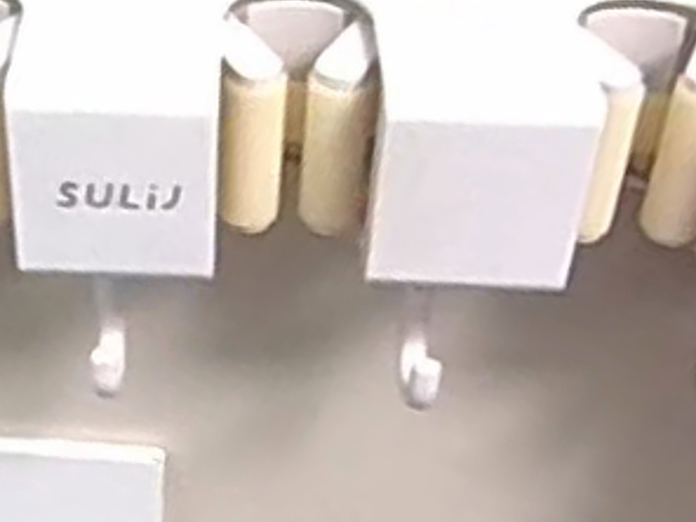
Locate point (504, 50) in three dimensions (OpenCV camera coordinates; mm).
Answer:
(29, -40, 255)

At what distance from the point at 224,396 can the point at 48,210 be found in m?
0.126

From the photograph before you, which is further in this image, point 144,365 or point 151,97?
point 144,365

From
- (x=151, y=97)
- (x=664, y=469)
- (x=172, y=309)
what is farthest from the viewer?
(x=664, y=469)

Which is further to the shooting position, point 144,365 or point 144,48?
point 144,365

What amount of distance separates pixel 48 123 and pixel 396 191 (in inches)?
2.62

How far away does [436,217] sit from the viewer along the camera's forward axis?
0.256 m

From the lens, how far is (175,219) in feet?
0.829

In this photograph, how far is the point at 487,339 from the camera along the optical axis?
35.7 cm

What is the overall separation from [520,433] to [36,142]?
189 mm

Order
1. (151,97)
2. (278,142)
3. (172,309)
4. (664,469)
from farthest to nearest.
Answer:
(664,469)
(172,309)
(278,142)
(151,97)

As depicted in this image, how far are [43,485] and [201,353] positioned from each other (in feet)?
0.222

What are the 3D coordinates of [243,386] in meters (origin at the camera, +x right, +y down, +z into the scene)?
(-0.029, 0.035, 0.362)

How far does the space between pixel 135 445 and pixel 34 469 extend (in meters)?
0.031

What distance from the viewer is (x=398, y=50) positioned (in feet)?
0.833

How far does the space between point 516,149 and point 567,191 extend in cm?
1.5

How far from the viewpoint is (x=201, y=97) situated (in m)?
0.242

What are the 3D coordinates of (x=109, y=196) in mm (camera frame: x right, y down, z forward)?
(-46, -12, 248)

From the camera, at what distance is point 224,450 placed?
378 mm

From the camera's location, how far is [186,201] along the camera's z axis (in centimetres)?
25.0

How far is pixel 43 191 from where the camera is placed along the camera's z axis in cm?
24.5

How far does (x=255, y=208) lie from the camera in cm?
26.9

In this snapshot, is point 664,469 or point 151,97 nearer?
point 151,97
